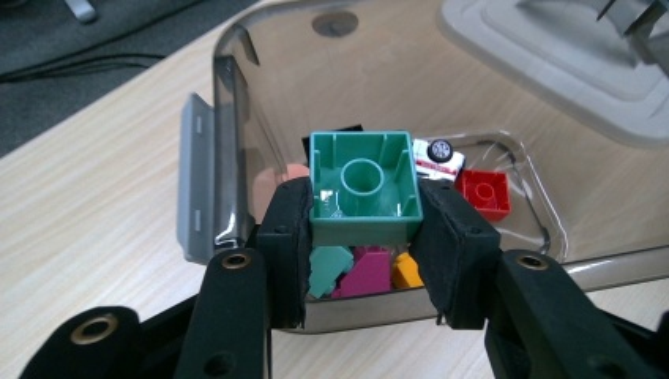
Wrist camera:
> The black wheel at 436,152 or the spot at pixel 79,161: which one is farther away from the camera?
the spot at pixel 79,161
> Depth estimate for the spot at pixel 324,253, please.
19.1 cm
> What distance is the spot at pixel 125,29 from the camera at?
128.1 cm
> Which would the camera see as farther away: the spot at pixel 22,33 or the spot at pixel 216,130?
the spot at pixel 22,33
